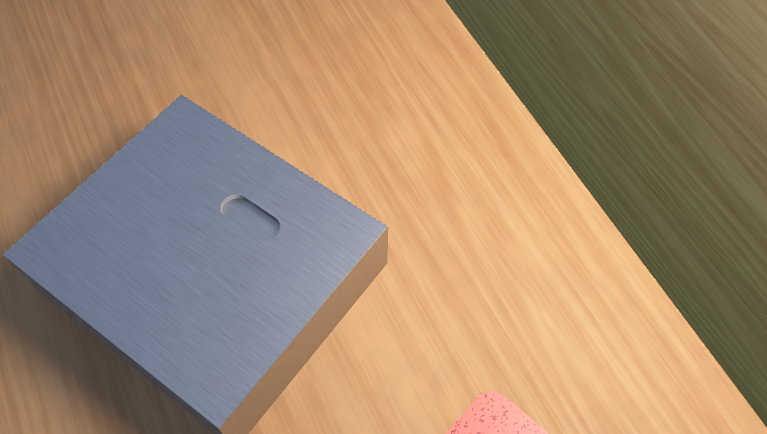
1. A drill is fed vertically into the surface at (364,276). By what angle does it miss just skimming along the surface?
0 degrees
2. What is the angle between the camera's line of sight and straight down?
30 degrees
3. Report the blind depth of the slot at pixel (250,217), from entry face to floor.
0.5cm
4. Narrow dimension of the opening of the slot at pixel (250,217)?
2.0cm
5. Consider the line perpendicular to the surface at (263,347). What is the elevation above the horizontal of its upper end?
90 degrees
